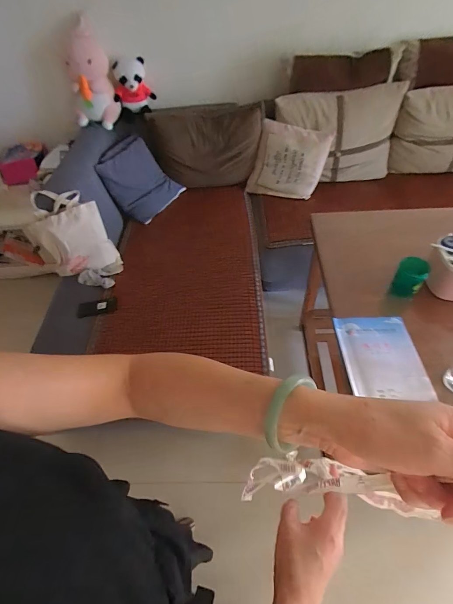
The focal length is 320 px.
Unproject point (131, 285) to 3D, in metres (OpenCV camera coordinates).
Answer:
(-0.425, -0.074, 1.423)

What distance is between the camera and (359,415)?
8.59 inches

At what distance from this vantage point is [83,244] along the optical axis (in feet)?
4.413

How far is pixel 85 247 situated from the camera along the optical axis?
53.34 inches

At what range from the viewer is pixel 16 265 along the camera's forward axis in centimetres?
191.5

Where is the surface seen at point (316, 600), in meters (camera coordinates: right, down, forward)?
(0.089, 0.293, 0.312)

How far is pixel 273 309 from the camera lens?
1749 millimetres

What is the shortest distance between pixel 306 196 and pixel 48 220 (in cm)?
128.3

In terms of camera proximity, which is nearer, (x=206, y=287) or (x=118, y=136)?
(x=206, y=287)

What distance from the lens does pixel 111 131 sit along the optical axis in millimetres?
1720

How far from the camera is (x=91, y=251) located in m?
1.367

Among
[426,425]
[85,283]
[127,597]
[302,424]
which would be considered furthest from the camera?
[85,283]

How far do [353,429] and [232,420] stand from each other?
10.8cm

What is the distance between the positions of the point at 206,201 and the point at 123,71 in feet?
2.414

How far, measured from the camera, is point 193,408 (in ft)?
0.985

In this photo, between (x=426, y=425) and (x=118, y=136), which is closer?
(x=426, y=425)

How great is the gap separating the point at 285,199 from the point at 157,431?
1367 millimetres

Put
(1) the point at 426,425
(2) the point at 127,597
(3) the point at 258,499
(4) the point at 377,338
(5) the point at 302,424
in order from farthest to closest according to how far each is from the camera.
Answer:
(3) the point at 258,499 → (4) the point at 377,338 → (2) the point at 127,597 → (5) the point at 302,424 → (1) the point at 426,425

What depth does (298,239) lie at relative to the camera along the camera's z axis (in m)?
1.533

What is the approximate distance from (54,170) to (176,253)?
33.03 inches

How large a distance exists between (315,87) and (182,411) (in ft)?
6.196

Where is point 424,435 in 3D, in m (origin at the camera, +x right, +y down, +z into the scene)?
(0.126, 0.085, 0.202)

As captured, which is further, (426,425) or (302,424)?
(302,424)
